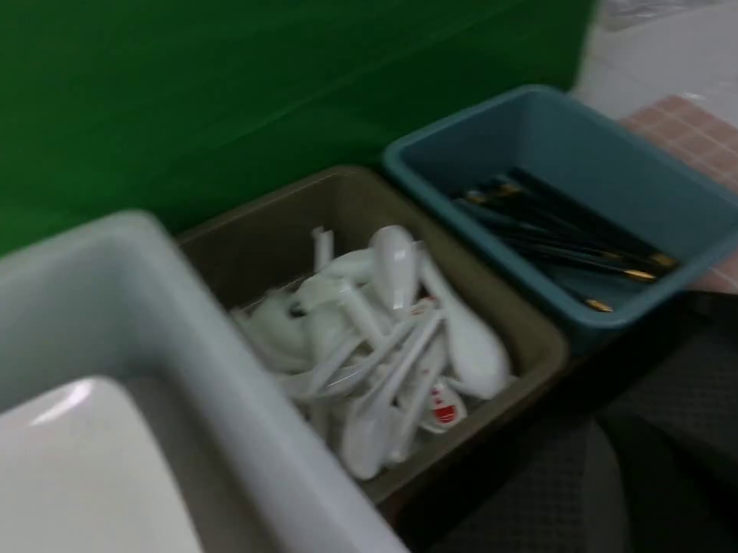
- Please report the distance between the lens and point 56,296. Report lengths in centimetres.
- ~50.8 cm
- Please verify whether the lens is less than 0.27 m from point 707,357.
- no
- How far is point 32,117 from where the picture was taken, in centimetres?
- ~45.8 cm
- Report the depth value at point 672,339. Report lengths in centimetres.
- ~63.4 cm
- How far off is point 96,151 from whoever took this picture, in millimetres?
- ~500 mm
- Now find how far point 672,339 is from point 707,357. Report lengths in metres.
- ~0.033 m
